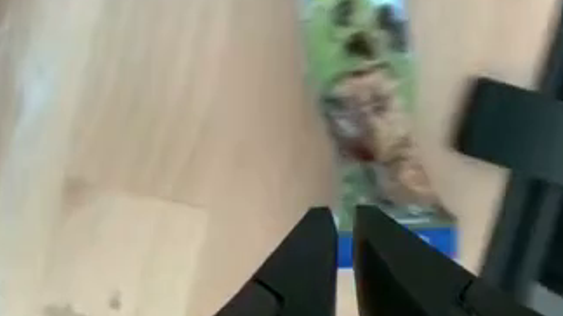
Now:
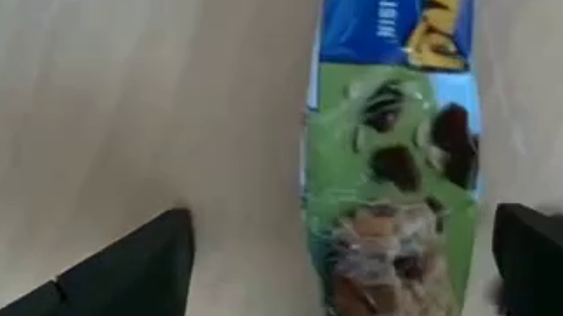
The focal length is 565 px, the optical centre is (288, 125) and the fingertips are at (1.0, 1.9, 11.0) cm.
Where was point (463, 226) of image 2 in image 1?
[405, 75]
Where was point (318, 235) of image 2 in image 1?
[320, 91]
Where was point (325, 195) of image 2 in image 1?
[321, 71]
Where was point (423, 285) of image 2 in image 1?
[388, 114]
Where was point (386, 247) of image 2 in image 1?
[362, 96]
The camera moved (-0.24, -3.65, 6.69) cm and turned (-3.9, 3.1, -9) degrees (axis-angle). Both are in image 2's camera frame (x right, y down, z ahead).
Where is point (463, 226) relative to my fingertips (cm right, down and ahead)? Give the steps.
Same point in image 1: (405, 75)
Lens distortion: small
Without the rotation = (405, 75) rotated by (3.9, -3.1, 9) degrees = (384, 53)
Shift in y = 53 - 226 = -173 px
Pixels from centre = 53 - 125 = -72 px
Depth = (focal length × move down - pixels from centre × move ahead) / shift = (565 × (-3.65) - (-72) × 6.69) / (-173) = (-2062.25 - (-481.68)) / (-173) = -1580.57 / (-173) = 9.1 cm
Right of the camera = (x - centre x) × depth / focal length = (463 - 288) × 9.1 / 565 = 2.8 cm
Down from the camera = (y - centre y) × depth / focal length = (226 - 125) × 9.1 / 565 = 1.6 cm
From the fingertips = (right, down, depth) - fingertips = (2.8, 1.6, 9.1) - (1.0, 1.9, 11.0) = (1.8, -0.3, -1.9) cm
Would closing now pinch that exact spot? yes
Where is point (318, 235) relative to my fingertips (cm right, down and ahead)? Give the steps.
Same point in image 1: (320, 91)
Lens distortion: small
Without the rotation = (320, 91) rotated by (3.9, -3.1, 9) degrees = (298, 55)
Shift in y = 55 - 235 = -180 px
Pixels from centre = 55 - 125 = -70 px
Depth = (focal length × move down - pixels from centre × move ahead) / shift = (565 × (-3.65) - (-70) × 6.69) / (-180) = (-2062.25 - (-468.3)) / (-180) = -1593.95 / (-180) = 8.9 cm
Right of the camera = (x - centre x) × depth / focal length = (318 - 288) × 8.9 / 565 = 0.5 cm
Down from the camera = (y - centre y) × depth / focal length = (235 - 125) × 8.9 / 565 = 1.7 cm
From the fingertips = (right, down, depth) - fingertips = (0.5, 1.7, 8.9) - (1.0, 1.9, 11.0) = (-0.5, -0.2, -2.1) cm
Would closing now pinch that exact spot? yes
